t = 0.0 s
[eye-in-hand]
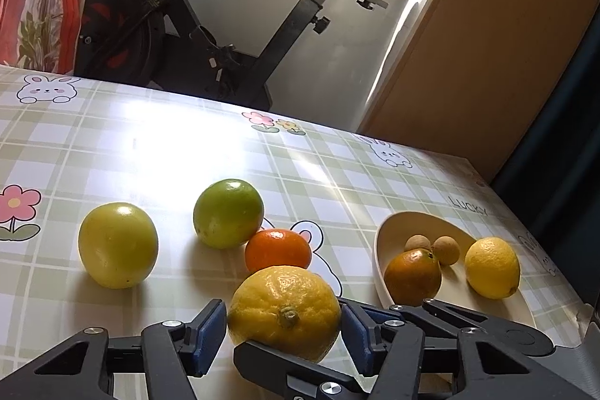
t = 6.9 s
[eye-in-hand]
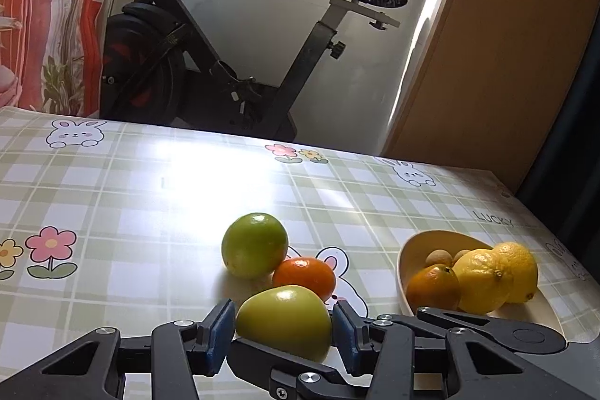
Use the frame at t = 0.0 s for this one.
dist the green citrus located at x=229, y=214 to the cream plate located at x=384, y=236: 13.9 cm.
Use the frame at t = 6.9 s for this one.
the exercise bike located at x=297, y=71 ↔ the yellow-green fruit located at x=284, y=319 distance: 94.1 cm.
